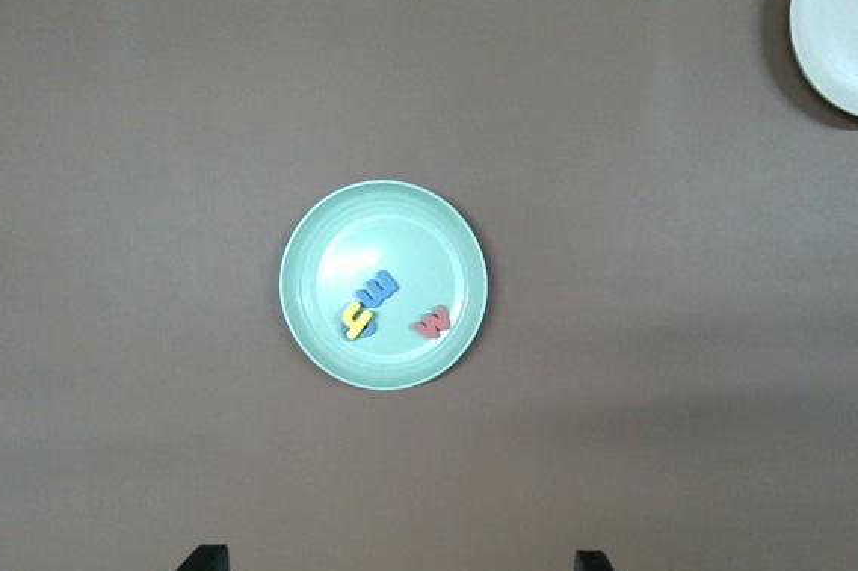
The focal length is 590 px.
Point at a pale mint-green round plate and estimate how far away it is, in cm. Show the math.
Pixel: (376, 227)
Edges: (383, 180), (383, 388)
Size in the image = 388 - 180 = 208 px
Actual size ≈ 19.9 cm
Distance = focal length × actual size / size in the image = 590 × 19.9 / 208 = 56.4 cm
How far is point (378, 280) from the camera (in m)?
0.58
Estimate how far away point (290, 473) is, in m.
0.61
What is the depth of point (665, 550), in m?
0.61
